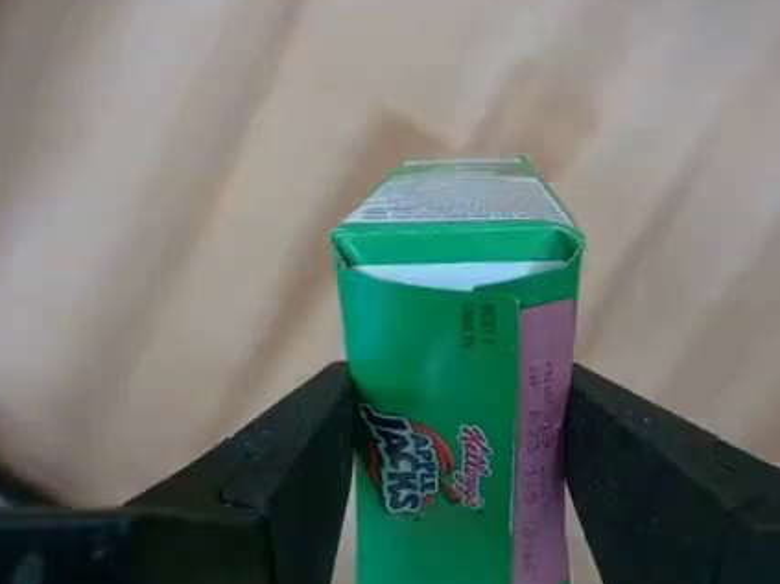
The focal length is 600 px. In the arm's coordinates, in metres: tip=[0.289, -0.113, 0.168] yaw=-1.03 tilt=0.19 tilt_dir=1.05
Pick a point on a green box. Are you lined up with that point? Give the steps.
Green box: pixel (460, 242)
Where the gripper would land: (456, 387)
Gap right in the image ~ 0.000 m
Gap up in the image ~ 0.029 m
Image right, in the arm's axes = (cos(yaw), sin(yaw)) = (cos(-1.03), sin(-1.03)) = (0.515, -0.857)
Image up, in the arm's axes = (-sin(yaw), cos(yaw)) = (0.857, 0.515)
Move = gap right * image right + gap up * image up = 0.000 * (0.515, -0.857) + 0.029 * (0.857, 0.515) = (0.025, 0.015) m
Goal = tip + move = (0.289, -0.113) + (0.025, 0.015) = (0.314, -0.098) m
Distance to move = sqrt(0.025**2 + 0.015**2) = 0.029 m
Lined up (within 0.02 m)? 0.029 >= 0.02, so no
